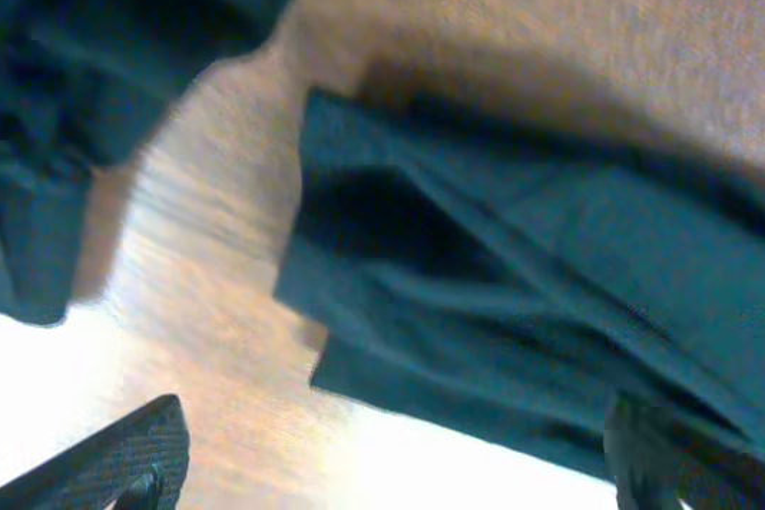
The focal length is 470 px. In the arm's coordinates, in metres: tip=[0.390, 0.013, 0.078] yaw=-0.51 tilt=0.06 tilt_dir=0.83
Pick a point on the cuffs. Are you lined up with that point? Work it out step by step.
Cuffs: at (368, 281)
Spot straight below the gripper: (394, 272)
Error right in the image ≈ -0.009 m
Error up in the image ≈ -0.004 m
Image right, in the arm's axes = (cos(yaw), sin(yaw)) = (cos(-0.51), sin(-0.51)) = (0.873, -0.488)
Image up, in the arm's axes = (-sin(yaw), cos(yaw)) = (0.488, 0.873)
Move = error right × image right + error up × image up = -0.009 × (0.873, -0.488) + (-0.004) × (0.488, 0.873) = (-0.010, 0.001) m
Goal = tip + move = (0.390, 0.013) + (-0.010, 0.001) = (0.380, 0.014) m
Distance to move = √((-0.010)² + 0.001²) = 0.010 m
Lined up (within 0.02 m)? 0.010 < 0.02, so yes
